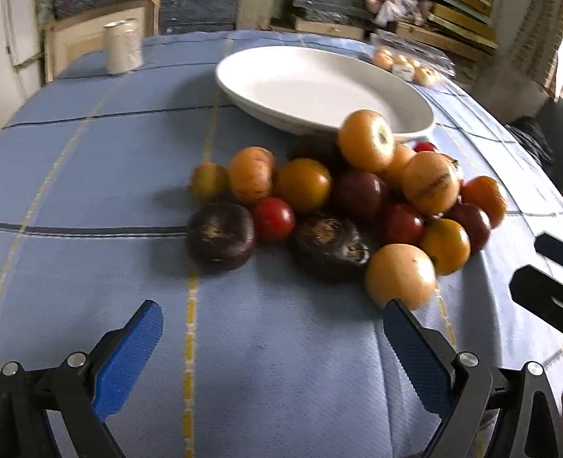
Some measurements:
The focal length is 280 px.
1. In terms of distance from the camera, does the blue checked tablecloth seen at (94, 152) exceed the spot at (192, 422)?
yes
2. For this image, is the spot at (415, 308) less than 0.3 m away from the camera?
yes
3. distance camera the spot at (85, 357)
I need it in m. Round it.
Estimated at 0.06 m.
